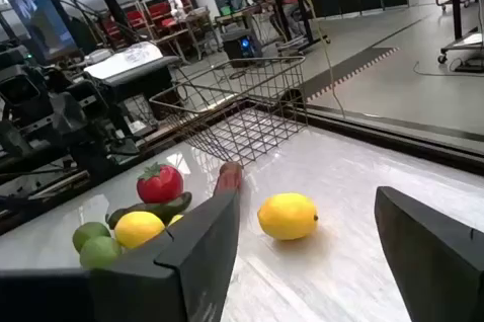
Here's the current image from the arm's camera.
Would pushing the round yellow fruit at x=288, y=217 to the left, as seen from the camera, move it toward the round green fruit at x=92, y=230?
yes
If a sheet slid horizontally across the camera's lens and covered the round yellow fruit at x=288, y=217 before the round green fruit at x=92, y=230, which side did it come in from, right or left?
right
